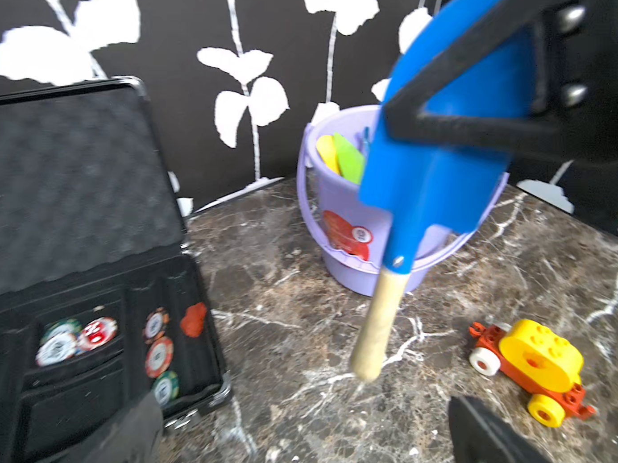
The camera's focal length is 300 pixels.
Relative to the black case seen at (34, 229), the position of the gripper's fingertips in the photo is lower.
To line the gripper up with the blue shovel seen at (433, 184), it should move 6.1 cm to the right and 4.6 cm up.
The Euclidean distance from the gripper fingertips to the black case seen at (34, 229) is 41.3 cm.
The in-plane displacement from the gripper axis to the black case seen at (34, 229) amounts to 31.5 cm to the left and 6.3 cm down.
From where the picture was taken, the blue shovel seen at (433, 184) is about 14.0 cm away.
